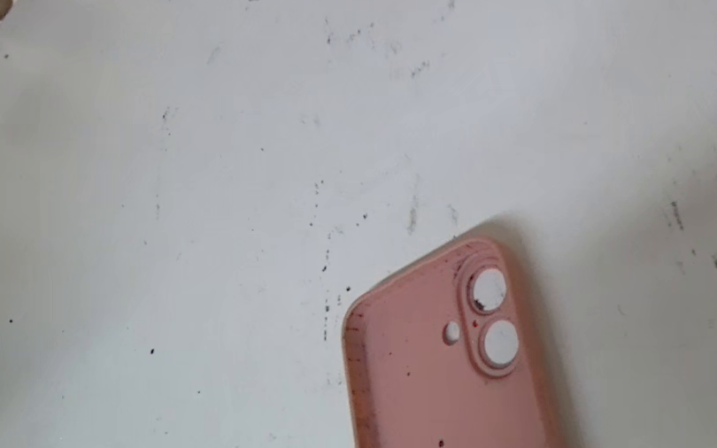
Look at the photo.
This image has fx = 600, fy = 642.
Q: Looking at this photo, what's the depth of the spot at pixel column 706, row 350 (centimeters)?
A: 14.2 cm, roughly.
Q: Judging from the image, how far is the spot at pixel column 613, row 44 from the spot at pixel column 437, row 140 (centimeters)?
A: 7.2 cm or so.
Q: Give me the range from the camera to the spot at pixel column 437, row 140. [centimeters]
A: Roughly 23.0 cm.
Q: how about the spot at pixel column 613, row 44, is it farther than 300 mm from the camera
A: no
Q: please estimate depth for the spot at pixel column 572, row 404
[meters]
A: 0.165 m.
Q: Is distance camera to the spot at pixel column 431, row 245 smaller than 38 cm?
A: yes
